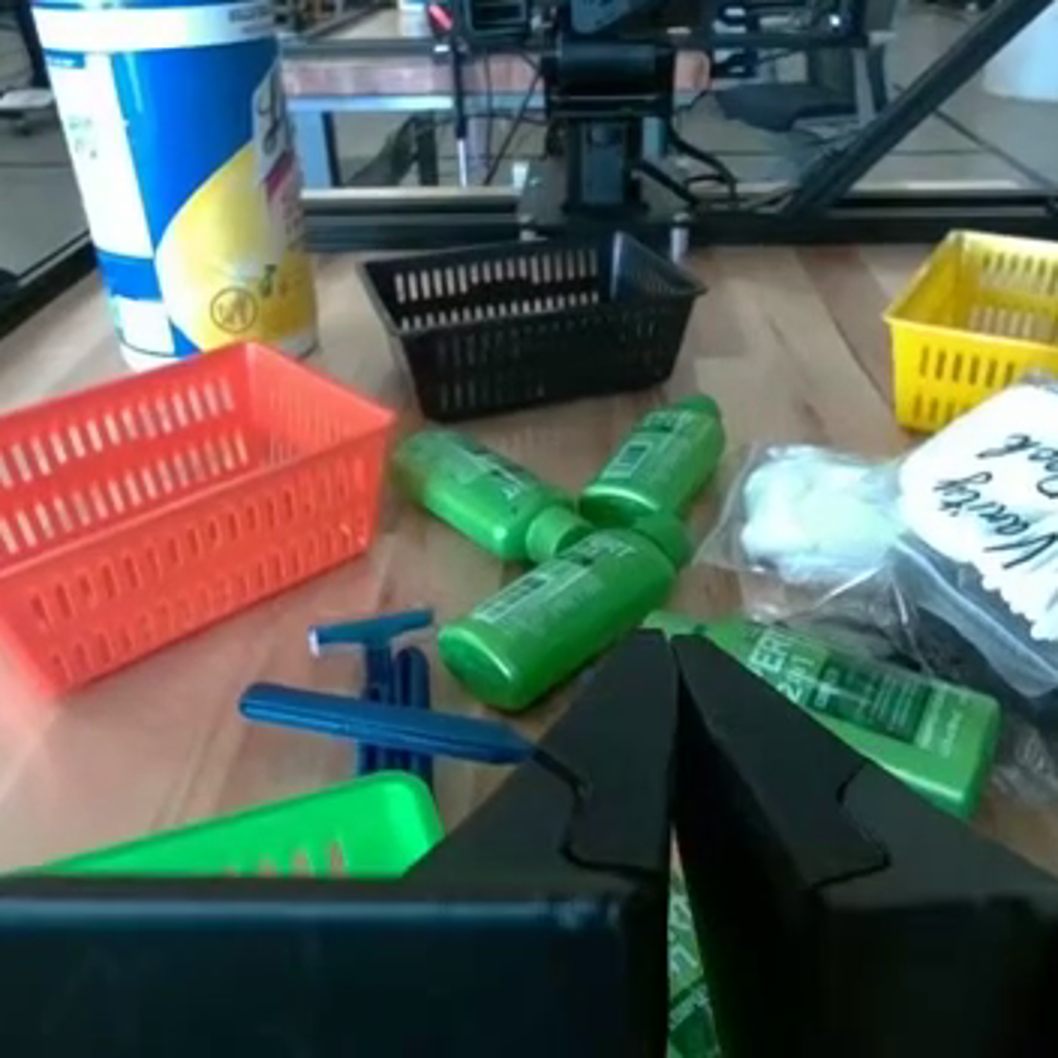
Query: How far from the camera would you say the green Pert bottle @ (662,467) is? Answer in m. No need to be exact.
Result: Looks like 0.38 meters.
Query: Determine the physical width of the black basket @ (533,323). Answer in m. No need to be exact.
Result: Roughly 0.14 meters.
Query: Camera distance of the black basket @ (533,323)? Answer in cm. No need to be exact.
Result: Depth: 46 centimeters.
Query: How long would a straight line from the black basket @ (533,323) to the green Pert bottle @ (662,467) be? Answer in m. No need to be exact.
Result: Looks like 0.12 meters.
